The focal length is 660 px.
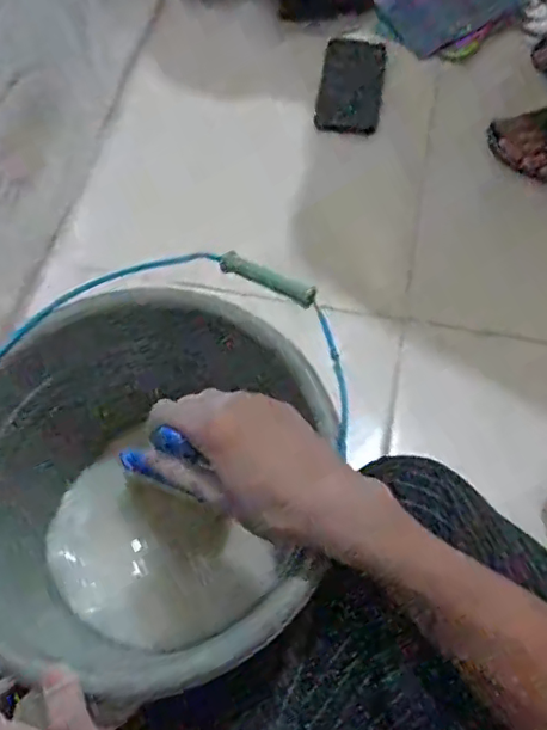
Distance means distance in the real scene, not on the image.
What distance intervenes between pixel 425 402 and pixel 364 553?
312 millimetres

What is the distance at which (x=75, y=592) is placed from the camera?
21.06 inches

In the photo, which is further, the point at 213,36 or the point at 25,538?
the point at 213,36

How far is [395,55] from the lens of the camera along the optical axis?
2.980ft

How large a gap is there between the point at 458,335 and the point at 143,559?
382 mm

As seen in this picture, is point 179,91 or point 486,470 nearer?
point 486,470

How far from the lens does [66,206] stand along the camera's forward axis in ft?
2.465

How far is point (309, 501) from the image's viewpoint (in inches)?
15.57

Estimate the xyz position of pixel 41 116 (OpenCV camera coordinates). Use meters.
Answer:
(-0.239, -0.256, 0.693)

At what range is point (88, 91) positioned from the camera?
78.8 centimetres

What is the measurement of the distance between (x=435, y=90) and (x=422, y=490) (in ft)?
2.169

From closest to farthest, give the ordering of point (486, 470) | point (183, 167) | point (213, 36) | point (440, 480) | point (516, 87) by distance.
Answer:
1. point (440, 480)
2. point (486, 470)
3. point (183, 167)
4. point (516, 87)
5. point (213, 36)

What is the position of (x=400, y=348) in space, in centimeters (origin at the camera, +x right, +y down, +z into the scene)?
(13.3, -1.7, 68.5)

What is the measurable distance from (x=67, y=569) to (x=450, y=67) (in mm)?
790

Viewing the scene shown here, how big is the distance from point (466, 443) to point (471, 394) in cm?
5.1

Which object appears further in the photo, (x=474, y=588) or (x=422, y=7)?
(x=422, y=7)

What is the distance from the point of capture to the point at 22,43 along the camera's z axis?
0.652 meters

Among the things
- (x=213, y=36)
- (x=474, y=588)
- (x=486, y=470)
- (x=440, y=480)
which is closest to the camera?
(x=474, y=588)

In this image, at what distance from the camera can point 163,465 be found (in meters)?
0.422

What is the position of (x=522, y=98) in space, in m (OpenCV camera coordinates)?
(0.317, -0.338, 0.835)

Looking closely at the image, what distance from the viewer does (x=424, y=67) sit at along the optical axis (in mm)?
914

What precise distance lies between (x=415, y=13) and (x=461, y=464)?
68.2 centimetres

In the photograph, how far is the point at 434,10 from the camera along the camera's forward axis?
95.8 cm
